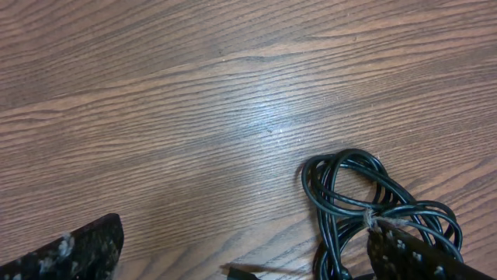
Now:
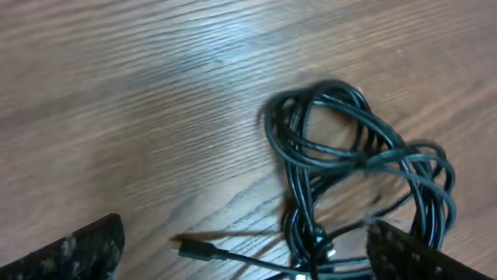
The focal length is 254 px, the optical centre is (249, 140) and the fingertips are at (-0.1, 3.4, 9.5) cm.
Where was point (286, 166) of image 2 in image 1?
[317, 213]
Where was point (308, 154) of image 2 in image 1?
[336, 203]
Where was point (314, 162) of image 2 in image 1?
[340, 210]
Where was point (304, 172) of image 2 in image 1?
[331, 217]
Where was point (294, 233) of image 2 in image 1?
[324, 275]
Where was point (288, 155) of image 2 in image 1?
[319, 203]
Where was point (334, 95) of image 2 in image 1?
[357, 160]
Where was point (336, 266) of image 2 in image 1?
out of view
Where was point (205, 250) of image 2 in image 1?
[248, 278]
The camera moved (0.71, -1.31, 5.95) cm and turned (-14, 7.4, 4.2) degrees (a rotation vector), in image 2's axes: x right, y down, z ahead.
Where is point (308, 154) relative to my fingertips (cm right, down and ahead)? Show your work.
In image 1: (336, 203)
Lens distortion: small, but the point shifts too little to triangulate reliably
Estimated depth ≈ 19.2 cm
Right of the camera = (x - centre x) * depth / focal length = (308 - 249) * 19.2 / 254 = 4.5 cm
Down from the camera = (y - centre y) * depth / focal length = (154 - 140) * 19.2 / 254 = 1.1 cm
From the fingertips = (right, down, depth) - fingertips = (4.5, 1.1, 19.2) - (-0.1, 3.4, 9.5) = (4.6, -2.3, 9.7) cm
Would the fingertips close on that exact spot? no
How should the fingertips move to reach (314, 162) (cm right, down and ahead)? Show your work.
In image 1: (340, 210)
Lens distortion: small
Without the rotation = (340, 210) rotated by (14, -7.4, -4.2) degrees = (304, 140)
Shift in y = 140 - 162 = -22 px
Pixels from centre = 140 - 140 = 0 px
Depth = (focal length * move down - pixels from centre * move ahead) / shift = (254 * (-1.31) - 0 * 5.95) / (-22) = (-332.74 - 0) / (-22) = -332.74 / (-22) = 15.1 cm
Right of the camera = (x - centre x) * depth / focal length = (314 - 249) * 15.1 / 254 = 3.9 cm
Down from the camera = (y - centre y) * depth / focal length = (162 - 140) * 15.1 / 254 = 1.3 cm
From the fingertips = (right, down, depth) - fingertips = (3.9, 1.3, 15.1) - (-0.1, 3.4, 9.5) = (4.0, -2.1, 5.6) cm
Would the fingertips close on that exact spot? no
